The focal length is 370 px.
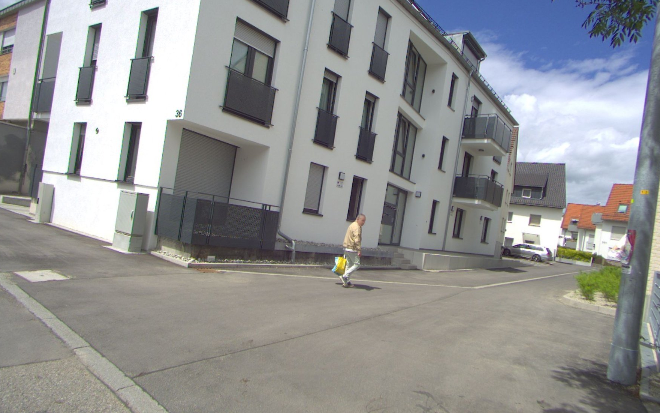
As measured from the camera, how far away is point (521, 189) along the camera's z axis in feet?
142

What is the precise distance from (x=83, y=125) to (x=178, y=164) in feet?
15.0

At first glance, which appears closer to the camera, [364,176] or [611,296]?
[611,296]

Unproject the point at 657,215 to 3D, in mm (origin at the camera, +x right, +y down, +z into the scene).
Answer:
(3865, 101, 4328)

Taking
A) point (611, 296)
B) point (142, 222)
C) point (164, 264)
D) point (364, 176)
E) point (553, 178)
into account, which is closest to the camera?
point (164, 264)

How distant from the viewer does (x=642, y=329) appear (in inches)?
168

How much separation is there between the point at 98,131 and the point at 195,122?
3.81 metres

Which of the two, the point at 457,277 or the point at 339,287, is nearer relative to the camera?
the point at 339,287

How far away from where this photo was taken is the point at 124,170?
405 inches

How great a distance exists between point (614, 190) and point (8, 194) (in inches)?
2489

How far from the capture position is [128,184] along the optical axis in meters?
9.82

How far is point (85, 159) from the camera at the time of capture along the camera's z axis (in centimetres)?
1118

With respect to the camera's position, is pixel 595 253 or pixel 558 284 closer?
pixel 558 284

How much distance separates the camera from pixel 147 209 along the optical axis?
9.03 metres

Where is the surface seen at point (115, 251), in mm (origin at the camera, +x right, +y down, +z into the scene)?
(-4928, 1007, 8521)

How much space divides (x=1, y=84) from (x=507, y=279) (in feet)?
98.0

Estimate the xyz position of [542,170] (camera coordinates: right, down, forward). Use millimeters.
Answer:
(26064, -4275, 45429)

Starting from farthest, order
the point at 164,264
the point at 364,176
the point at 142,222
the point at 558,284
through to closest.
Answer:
the point at 558,284
the point at 364,176
the point at 142,222
the point at 164,264

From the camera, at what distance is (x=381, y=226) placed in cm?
1455

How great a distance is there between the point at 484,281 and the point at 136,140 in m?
12.7

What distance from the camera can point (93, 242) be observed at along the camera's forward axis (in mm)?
9645

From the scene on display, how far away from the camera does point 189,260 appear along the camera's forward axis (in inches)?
333

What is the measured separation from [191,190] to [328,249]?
4364 millimetres
